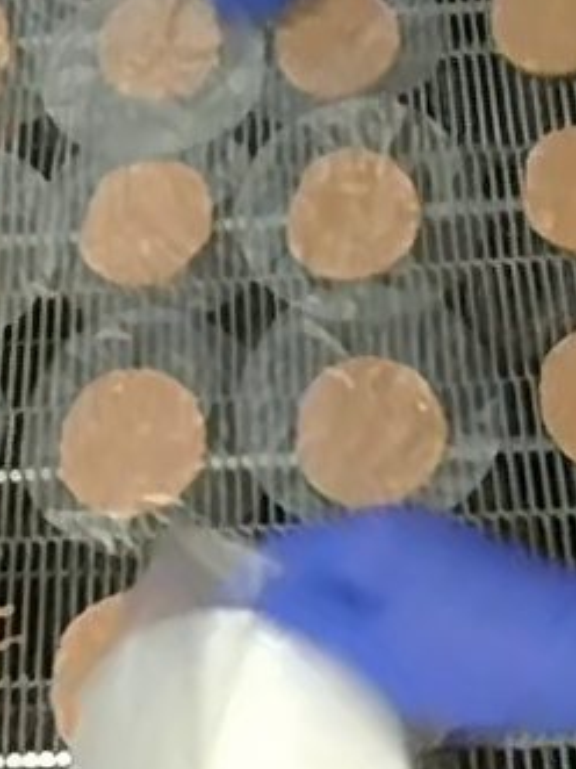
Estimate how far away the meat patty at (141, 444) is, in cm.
63.6
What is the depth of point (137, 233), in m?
0.691
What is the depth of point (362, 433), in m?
0.623
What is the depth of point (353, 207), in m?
0.681
